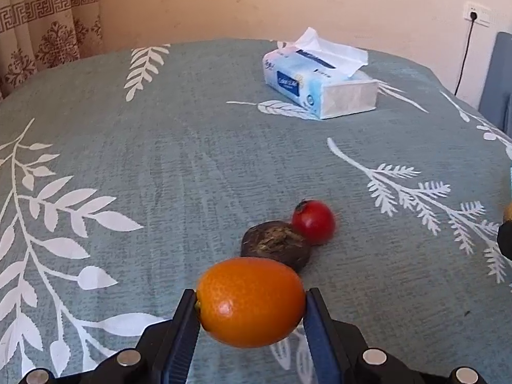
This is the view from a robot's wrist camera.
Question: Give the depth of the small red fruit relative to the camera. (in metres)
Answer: That's 0.20 m.

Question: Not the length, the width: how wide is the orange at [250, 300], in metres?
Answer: About 0.04 m.

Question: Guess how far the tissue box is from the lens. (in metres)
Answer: Around 0.34 m.

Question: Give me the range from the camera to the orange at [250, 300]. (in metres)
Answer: Somewhere near 0.10 m.

